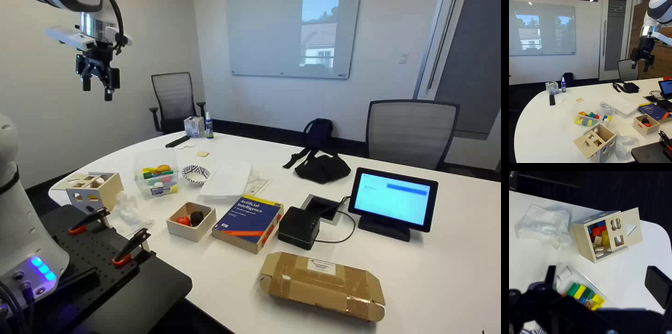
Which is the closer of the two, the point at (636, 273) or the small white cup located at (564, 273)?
Comparing how far the point at (636, 273) and the small white cup located at (564, 273) are from the camera, the nearer is the small white cup located at (564, 273).
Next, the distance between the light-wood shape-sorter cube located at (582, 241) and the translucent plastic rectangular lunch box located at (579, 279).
The straight-line distance between the light-wood shape-sorter cube located at (582, 241) and the translucent plastic rectangular lunch box located at (579, 279) is 201 mm.
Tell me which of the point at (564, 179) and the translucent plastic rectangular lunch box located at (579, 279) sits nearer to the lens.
Comparing how far the point at (564, 179) and the translucent plastic rectangular lunch box located at (579, 279) are from the camera, the nearer is the point at (564, 179).
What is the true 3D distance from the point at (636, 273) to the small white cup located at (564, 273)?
The segment joining the point at (636, 273) and the small white cup located at (564, 273) has a length of 377 mm.
